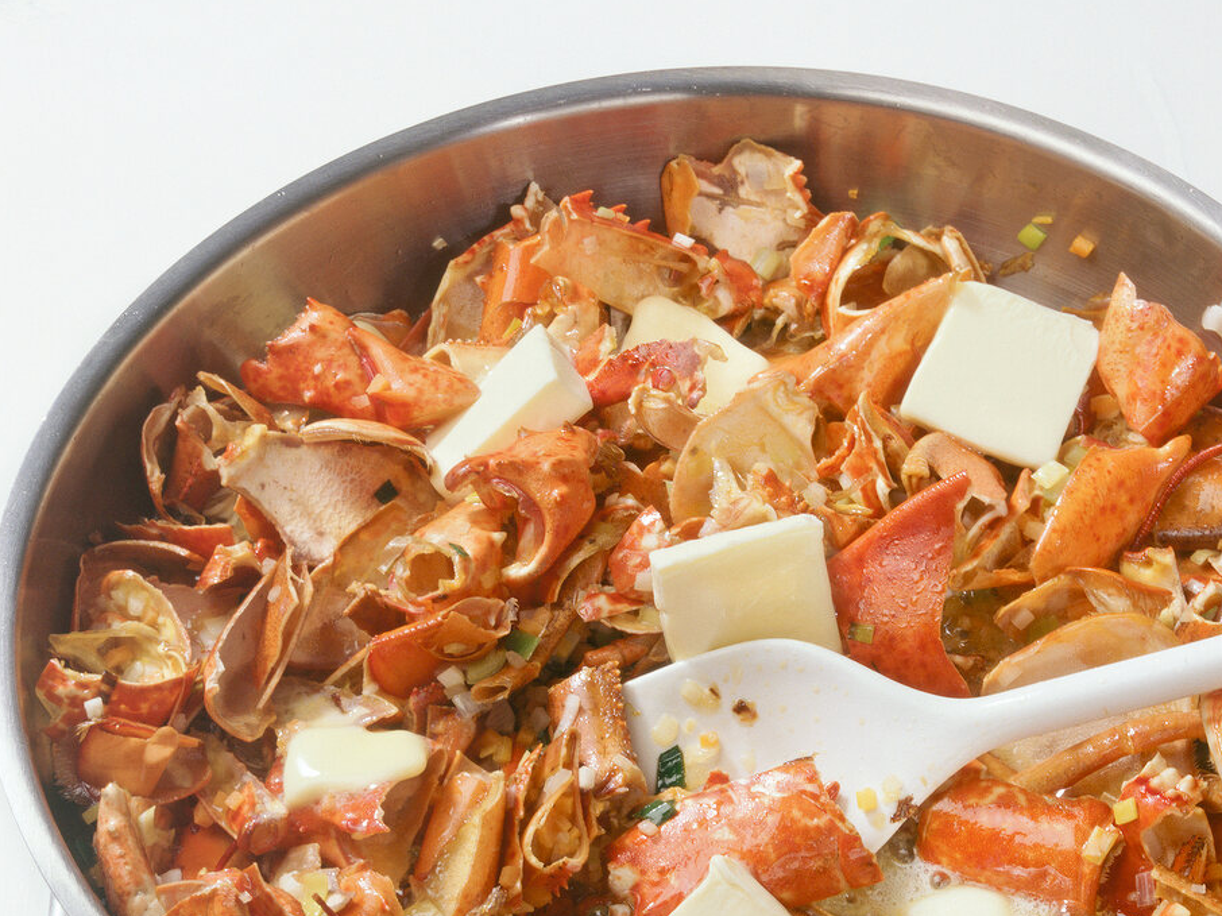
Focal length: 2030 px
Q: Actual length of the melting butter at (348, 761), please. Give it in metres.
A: about 0.029 m
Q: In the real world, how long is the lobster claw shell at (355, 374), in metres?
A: about 0.050 m
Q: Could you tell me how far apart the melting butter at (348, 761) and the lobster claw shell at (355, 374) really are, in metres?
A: about 0.092 m
